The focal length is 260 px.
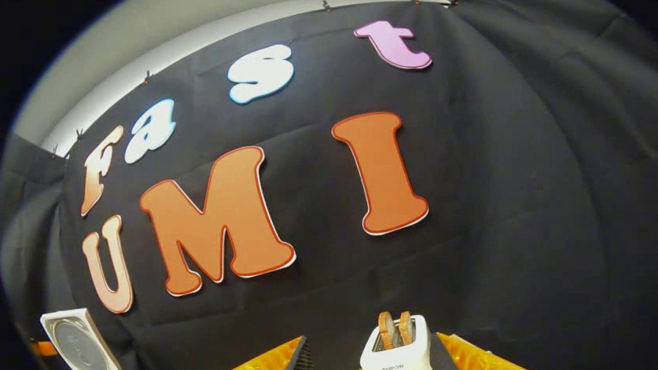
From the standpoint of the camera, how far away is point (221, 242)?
484 mm

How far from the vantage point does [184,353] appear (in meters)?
0.42

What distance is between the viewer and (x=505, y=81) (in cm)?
59.9

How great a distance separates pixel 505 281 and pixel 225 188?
69.3 cm

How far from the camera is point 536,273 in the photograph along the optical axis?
16.74 inches

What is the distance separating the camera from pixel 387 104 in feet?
1.92

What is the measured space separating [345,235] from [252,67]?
0.59 metres

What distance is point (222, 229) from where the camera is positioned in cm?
49.2

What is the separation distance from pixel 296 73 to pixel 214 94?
0.765ft

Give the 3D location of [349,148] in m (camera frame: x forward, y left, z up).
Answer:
(0.552, -0.043, 0.094)

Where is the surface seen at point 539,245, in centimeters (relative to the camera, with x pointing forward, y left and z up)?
(44.7, -52.0, -14.6)

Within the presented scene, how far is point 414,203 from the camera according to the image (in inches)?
20.21

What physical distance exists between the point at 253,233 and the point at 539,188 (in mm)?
711

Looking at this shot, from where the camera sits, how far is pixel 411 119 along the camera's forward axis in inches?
22.47

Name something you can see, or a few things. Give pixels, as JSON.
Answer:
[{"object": "open cooker", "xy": [86, 366]}]

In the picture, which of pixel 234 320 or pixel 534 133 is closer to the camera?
pixel 234 320

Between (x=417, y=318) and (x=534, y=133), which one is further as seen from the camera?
(x=534, y=133)

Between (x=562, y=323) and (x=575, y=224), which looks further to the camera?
(x=575, y=224)
